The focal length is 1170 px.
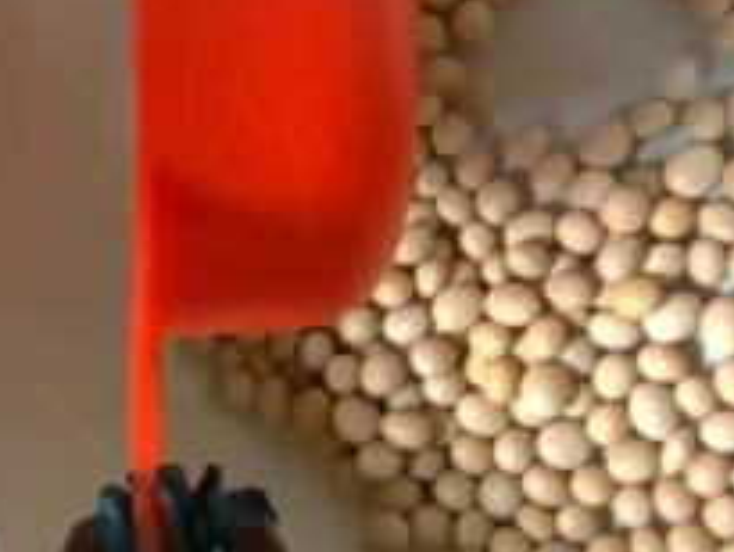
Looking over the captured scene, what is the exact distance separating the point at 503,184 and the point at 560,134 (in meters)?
0.012

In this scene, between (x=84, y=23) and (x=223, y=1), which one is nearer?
(x=223, y=1)

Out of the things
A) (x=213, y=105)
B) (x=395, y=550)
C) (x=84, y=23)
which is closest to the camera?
(x=213, y=105)

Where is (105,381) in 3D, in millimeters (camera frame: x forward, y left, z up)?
(174, 40, -16)

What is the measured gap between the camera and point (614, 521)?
18.5cm

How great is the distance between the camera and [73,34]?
0.544 feet

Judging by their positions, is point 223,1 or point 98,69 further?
point 98,69

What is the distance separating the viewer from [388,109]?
122mm

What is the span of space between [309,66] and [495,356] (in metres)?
0.079

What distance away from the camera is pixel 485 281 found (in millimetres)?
188

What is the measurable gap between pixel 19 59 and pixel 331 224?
67mm

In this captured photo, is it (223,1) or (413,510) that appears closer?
(223,1)

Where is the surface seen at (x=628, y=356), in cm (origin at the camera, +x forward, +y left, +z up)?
(18.2, -3.7, -1.1)

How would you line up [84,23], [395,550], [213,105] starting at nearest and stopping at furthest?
[213,105] < [84,23] < [395,550]

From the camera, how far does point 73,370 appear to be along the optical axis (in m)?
0.171

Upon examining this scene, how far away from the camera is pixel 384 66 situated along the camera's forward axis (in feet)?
0.401

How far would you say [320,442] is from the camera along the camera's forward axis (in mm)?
195

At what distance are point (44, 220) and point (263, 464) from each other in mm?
54

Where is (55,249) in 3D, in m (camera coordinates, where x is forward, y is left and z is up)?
(0.171, 0.047, 0.004)

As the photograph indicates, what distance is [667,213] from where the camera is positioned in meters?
0.179

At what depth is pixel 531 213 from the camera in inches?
7.33

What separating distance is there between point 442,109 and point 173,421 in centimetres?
6.6

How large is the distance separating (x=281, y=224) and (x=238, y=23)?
2.1 centimetres
